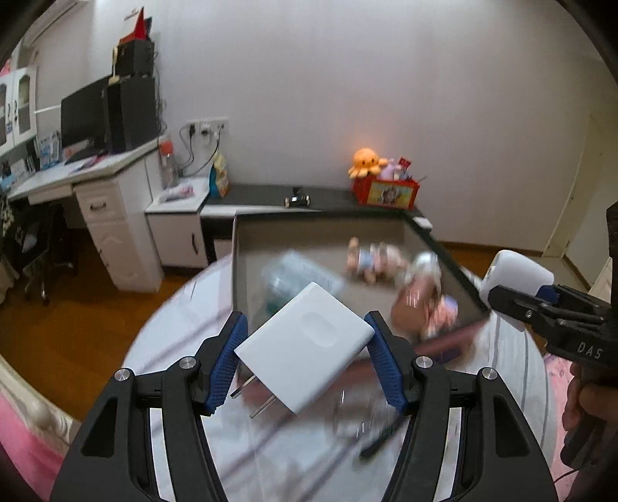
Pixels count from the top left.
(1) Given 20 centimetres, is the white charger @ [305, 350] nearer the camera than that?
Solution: yes
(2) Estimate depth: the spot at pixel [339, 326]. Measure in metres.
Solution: approximately 0.098 metres
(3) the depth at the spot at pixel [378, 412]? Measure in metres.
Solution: approximately 0.176 metres
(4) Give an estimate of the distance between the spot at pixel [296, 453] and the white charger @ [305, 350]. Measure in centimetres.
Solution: approximately 13.4 centimetres
